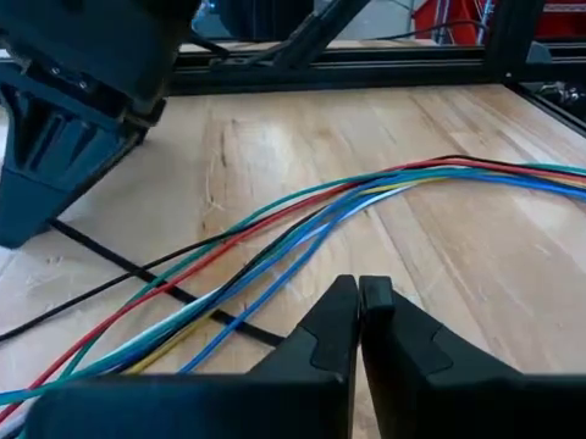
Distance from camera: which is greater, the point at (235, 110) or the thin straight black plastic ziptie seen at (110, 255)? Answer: the point at (235, 110)
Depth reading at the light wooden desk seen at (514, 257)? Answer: Approximately 19.7 cm.
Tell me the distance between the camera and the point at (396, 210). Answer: About 23.1 cm.
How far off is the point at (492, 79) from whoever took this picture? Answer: Maybe 40.5 cm.
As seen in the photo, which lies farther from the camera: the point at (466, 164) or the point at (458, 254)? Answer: The point at (466, 164).
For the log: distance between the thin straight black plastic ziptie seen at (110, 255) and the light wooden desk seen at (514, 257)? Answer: The distance is about 20.6 cm.
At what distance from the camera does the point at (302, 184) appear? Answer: About 25.5 cm from the camera.
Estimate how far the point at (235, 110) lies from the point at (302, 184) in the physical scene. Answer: That's roughly 13.4 cm.
